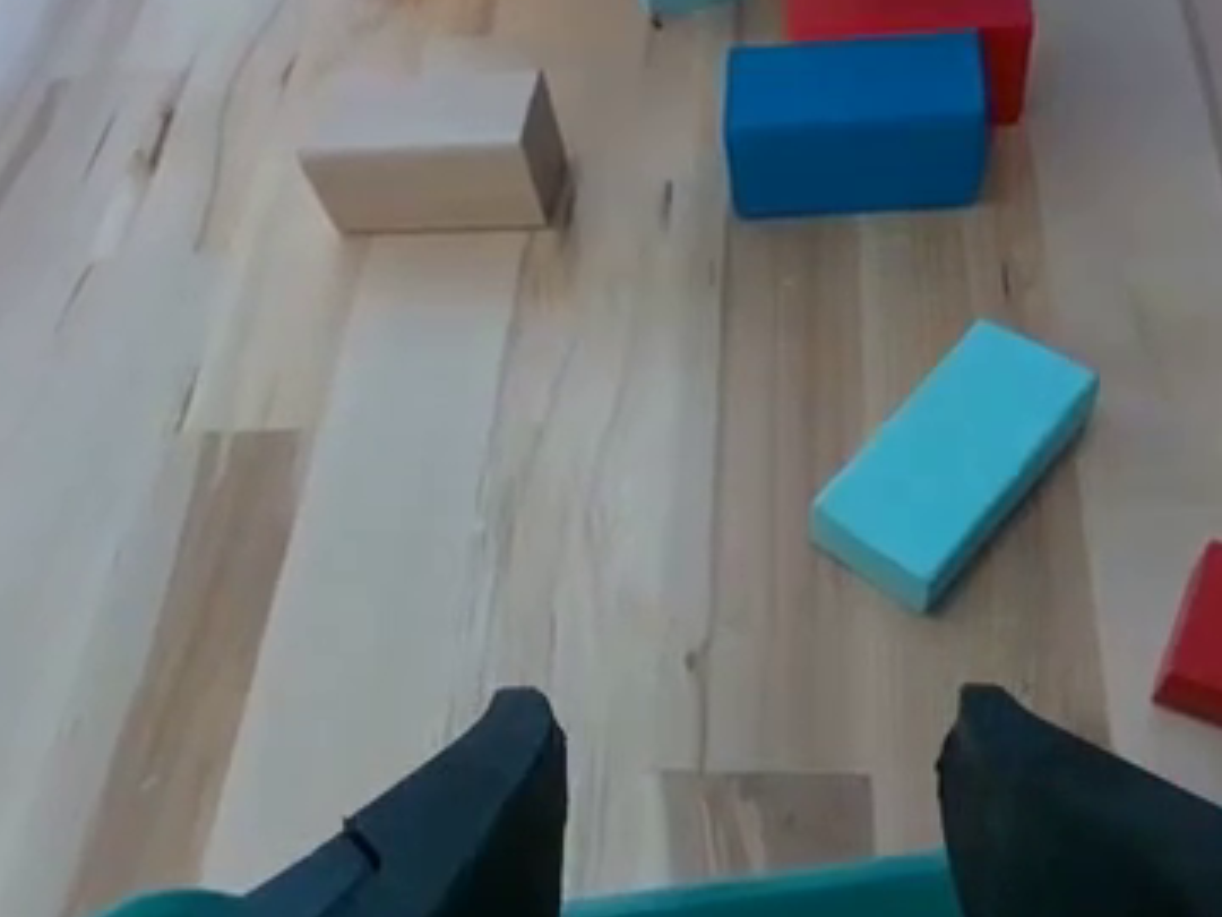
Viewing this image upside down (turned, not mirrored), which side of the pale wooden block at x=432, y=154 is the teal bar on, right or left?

left

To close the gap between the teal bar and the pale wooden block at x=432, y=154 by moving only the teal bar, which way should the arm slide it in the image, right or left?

left

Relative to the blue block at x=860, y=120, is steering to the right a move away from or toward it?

toward

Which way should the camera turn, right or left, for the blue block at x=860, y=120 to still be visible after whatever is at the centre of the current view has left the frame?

right

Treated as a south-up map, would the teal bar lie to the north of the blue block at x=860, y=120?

yes

